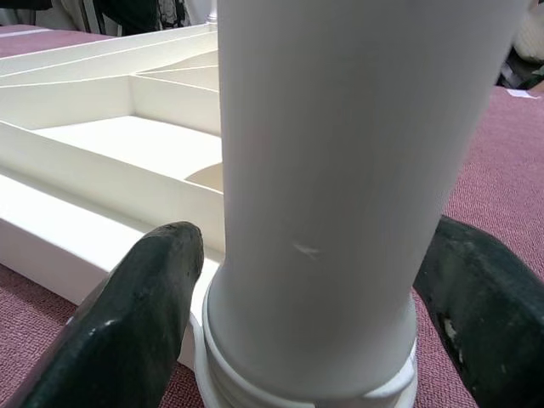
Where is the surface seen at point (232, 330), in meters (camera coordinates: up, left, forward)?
(-0.029, 0.009, 0.075)

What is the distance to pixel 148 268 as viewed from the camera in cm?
6.6

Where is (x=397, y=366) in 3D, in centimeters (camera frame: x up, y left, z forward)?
(-3.8, -2.8, 7.7)

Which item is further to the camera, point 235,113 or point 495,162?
point 495,162

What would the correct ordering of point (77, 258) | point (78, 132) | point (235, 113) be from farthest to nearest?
point (78, 132) → point (77, 258) → point (235, 113)

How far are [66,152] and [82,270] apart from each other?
2.96 inches

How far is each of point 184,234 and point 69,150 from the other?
11.8 centimetres

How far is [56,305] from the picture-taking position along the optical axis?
132 mm

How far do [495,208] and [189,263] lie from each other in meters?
0.205

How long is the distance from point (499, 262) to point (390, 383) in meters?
0.035

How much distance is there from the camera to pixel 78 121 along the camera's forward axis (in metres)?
0.272

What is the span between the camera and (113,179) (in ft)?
0.514

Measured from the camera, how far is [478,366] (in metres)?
0.067

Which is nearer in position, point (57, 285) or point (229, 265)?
point (229, 265)

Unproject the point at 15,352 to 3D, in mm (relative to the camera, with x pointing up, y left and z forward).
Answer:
(-50, 84, 112)

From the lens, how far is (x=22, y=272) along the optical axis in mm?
147

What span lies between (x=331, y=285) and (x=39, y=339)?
0.109 m

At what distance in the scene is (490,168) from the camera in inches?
10.29

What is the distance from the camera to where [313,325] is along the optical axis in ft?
0.214

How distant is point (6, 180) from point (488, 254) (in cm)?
20.4

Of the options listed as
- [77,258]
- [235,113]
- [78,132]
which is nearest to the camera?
[235,113]

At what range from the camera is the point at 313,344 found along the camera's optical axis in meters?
0.066

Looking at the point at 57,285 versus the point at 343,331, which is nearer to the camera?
the point at 343,331
